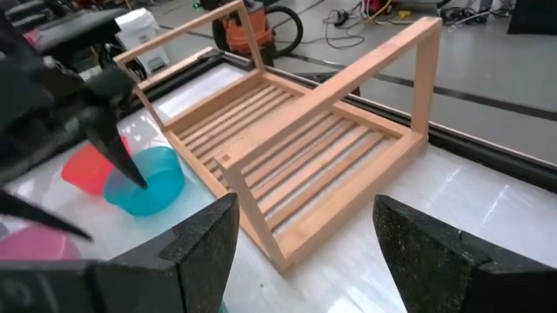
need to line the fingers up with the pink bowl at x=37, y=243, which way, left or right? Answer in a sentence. With respect to the fingers, the pink bowl at x=37, y=243 is located on the left.
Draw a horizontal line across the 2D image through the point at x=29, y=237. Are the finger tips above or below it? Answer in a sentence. In the 2D image, the finger tips are above the point at x=29, y=237.
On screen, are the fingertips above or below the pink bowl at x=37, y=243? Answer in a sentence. The fingertips appear above the pink bowl at x=37, y=243 in the picture.
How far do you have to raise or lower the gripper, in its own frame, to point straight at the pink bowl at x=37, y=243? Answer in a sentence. The TCP, moving up or down in the gripper's frame to center on the pink bowl at x=37, y=243, needs to go 17 centimetres down.
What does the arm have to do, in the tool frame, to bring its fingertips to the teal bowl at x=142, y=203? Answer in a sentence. Using the gripper's own axes, the move from the fingertips to the teal bowl at x=142, y=203 is 23 centimetres left, 16 centimetres down and 28 centimetres forward.
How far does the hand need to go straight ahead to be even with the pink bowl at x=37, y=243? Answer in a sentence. The pink bowl at x=37, y=243 lies ahead of the gripper tips, along the gripper axis, by 20 centimetres.
